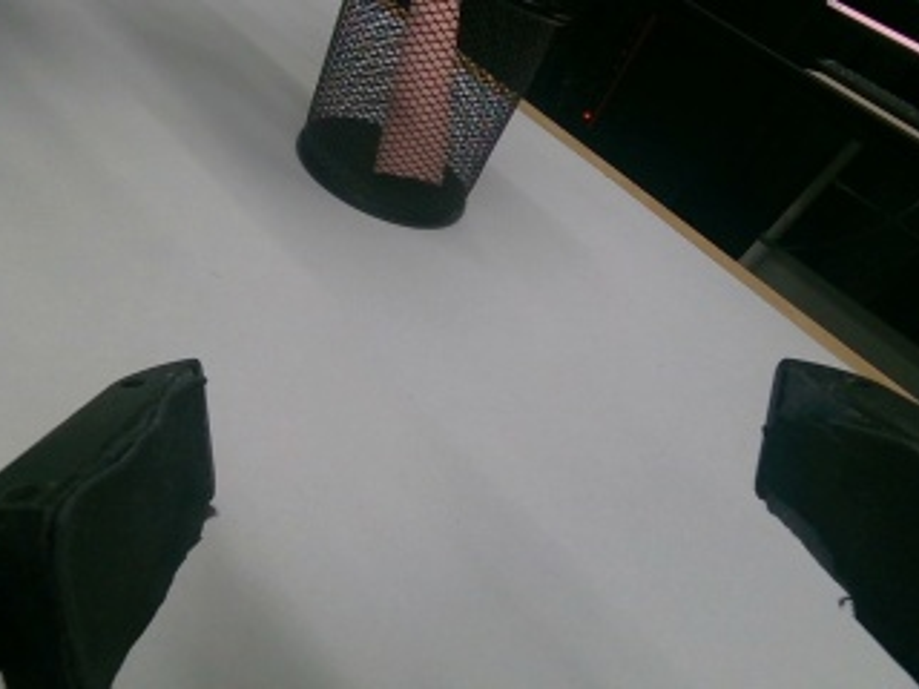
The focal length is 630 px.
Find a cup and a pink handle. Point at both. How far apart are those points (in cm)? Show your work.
Cup: pixel (400, 122), depth ≈ 24.3 cm
Pink handle: pixel (417, 87), depth ≈ 23.4 cm
Offset in the image plane ≈ 1.2 cm
Depth offset = 24.3 - 23.4 = 0.9 cm
Straight-line distance = √(offset in the image plane² + depth offset²) = √(1.2² + 0.9²) = 1.5 cm
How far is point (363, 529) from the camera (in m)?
0.154
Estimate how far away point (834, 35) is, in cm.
132.7
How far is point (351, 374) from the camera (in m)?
0.192
